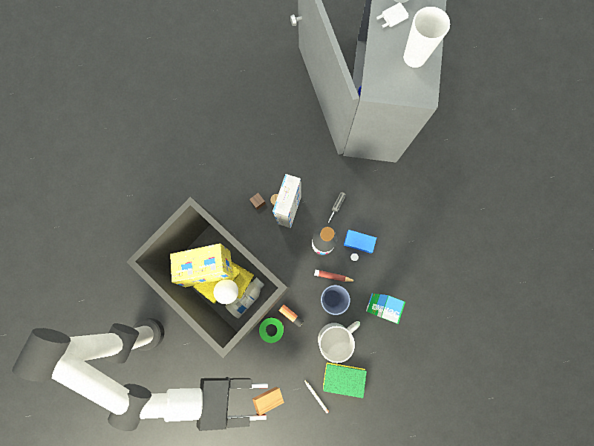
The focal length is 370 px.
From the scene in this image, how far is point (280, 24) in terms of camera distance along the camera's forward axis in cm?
115.5

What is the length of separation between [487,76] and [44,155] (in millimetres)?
1341

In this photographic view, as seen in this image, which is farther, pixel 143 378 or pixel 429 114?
pixel 143 378

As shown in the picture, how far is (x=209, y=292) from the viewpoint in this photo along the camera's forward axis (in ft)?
2.882

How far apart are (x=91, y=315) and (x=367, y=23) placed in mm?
1121

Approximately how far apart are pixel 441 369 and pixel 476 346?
11.1 centimetres

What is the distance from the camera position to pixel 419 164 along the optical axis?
3.522ft

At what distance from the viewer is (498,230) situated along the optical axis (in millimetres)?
1038

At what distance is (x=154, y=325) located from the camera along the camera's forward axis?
97.7 cm

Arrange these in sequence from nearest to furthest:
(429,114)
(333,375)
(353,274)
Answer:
(429,114)
(333,375)
(353,274)

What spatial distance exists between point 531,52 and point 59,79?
4.730ft

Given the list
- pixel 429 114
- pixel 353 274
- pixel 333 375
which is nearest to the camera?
pixel 429 114

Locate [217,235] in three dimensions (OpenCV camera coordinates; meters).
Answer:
(-0.225, 0.035, 1.046)

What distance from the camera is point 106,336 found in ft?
2.549

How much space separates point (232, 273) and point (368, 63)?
22.09 inches

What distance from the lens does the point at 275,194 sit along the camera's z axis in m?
1.033

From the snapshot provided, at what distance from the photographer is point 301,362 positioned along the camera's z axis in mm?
989

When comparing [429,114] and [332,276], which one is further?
[332,276]

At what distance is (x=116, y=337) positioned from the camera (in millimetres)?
802

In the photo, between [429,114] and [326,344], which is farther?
[326,344]

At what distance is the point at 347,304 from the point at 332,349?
0.514 feet

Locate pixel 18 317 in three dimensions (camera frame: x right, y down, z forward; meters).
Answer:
(-0.765, 0.258, 1.021)

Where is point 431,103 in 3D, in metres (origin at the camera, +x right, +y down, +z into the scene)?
(0.274, -0.242, 0.754)
